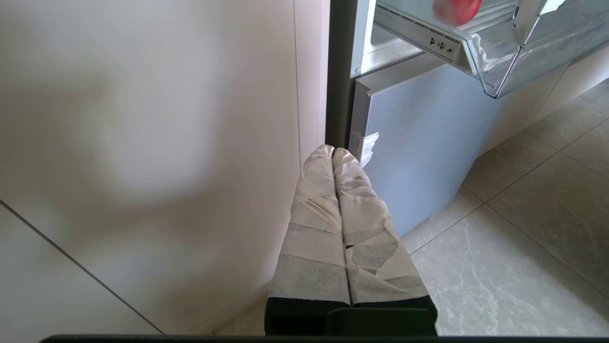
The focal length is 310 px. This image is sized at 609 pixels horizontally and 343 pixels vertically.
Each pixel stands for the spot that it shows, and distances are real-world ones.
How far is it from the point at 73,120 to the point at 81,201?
5.06 inches

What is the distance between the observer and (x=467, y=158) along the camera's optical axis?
40.72 inches

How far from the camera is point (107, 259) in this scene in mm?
527

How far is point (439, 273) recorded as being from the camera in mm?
1115

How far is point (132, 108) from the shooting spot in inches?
15.61

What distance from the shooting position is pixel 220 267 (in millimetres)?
749

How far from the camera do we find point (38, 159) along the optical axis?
37.1 centimetres

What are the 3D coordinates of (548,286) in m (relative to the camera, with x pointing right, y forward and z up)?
(0.854, 1.075, -0.380)

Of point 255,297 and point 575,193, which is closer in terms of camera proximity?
point 255,297

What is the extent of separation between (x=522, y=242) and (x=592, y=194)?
46.2 cm

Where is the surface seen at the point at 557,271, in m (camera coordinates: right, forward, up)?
(0.914, 1.108, -0.341)

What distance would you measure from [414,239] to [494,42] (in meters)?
0.889

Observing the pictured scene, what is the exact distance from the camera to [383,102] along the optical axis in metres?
0.568

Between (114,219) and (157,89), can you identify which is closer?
(157,89)

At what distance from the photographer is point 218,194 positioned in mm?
586

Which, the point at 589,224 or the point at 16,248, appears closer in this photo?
the point at 16,248

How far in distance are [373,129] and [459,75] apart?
23.6 cm

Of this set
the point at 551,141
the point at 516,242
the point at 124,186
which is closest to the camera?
the point at 124,186

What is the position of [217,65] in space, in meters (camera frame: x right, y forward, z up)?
(-0.119, 0.427, 0.152)

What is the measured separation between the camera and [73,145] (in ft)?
1.256

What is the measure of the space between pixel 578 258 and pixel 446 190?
560mm

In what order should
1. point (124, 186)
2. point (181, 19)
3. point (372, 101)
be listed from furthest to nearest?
point (372, 101), point (124, 186), point (181, 19)

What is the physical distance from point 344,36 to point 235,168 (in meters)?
0.298
